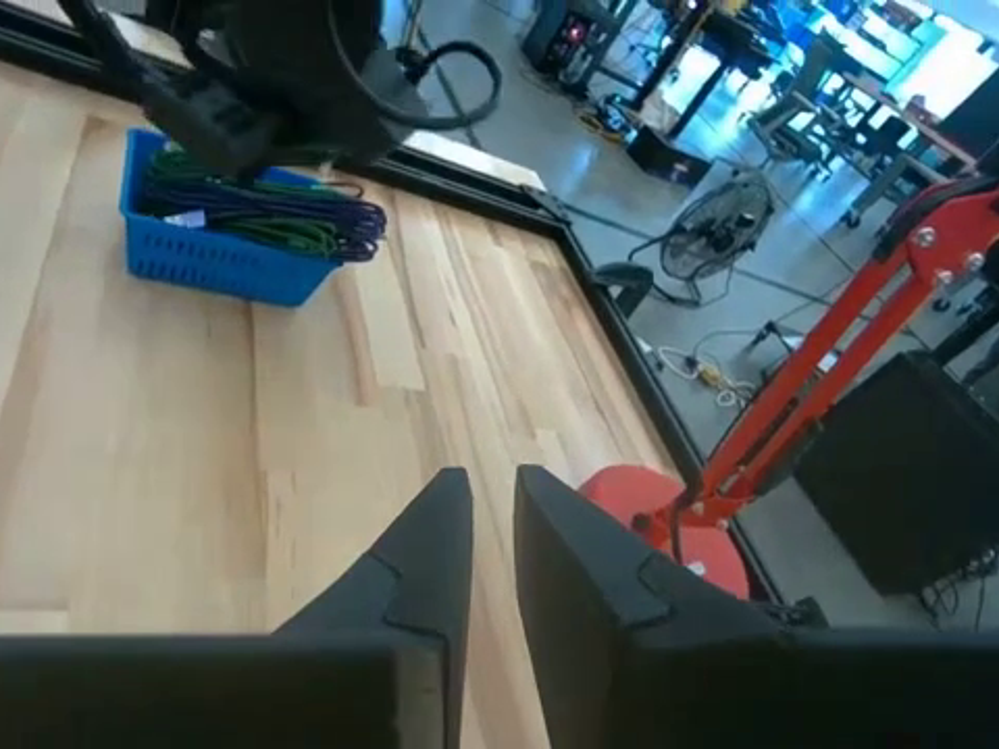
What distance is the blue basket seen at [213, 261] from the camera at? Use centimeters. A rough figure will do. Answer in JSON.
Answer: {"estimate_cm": 46}
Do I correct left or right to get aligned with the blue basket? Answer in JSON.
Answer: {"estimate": "left"}
